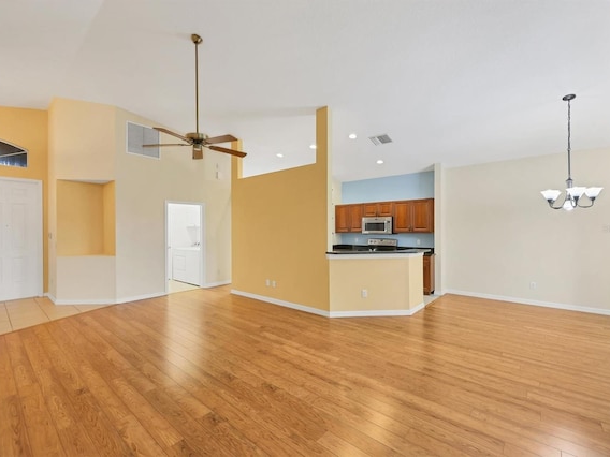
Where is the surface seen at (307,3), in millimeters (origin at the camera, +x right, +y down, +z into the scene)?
(21, -2016, 2508)

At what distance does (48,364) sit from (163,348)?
3.41ft

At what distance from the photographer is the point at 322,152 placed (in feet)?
14.3

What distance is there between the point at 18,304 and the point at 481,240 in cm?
876

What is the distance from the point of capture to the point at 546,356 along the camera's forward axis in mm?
3078

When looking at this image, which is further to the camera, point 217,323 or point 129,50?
point 217,323

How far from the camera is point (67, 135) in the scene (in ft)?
15.6

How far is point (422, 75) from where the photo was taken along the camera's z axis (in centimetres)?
343

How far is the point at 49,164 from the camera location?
518 cm

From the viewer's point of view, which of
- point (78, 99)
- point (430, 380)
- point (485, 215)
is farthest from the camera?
point (485, 215)

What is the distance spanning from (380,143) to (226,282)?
4792 millimetres

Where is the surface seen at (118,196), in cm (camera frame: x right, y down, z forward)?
(-339, -57, 498)

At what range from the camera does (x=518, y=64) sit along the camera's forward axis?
3110 mm

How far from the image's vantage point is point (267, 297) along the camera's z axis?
5267 mm

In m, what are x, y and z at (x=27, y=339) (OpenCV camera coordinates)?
(-3.40, 1.36, 3.33)

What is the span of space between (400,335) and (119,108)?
5901 mm

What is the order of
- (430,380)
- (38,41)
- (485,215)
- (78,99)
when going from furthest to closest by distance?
(485,215)
(78,99)
(38,41)
(430,380)

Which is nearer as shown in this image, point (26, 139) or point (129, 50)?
point (129, 50)

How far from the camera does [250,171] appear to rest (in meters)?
7.83

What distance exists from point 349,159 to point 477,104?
9.00 ft

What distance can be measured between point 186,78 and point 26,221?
4.42m

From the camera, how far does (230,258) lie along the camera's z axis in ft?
23.3

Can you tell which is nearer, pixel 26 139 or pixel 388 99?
pixel 388 99
